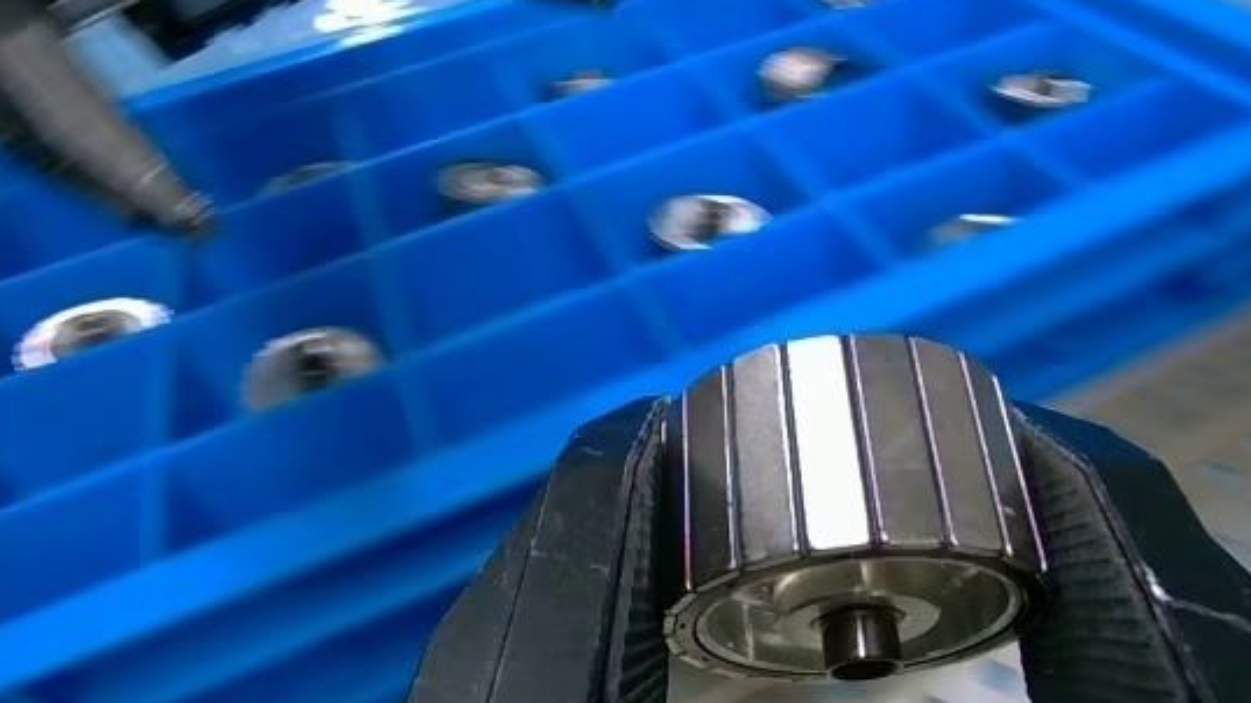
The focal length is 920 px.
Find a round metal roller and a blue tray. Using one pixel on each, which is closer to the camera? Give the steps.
Round metal roller: pixel (846, 483), depth ≈ 7.6 cm
Blue tray: pixel (220, 580), depth ≈ 14.4 cm
Compare the depths: 7.6 < 14.4
Answer: round metal roller
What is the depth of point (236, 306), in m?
0.227
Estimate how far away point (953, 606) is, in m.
0.080
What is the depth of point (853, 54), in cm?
30.6
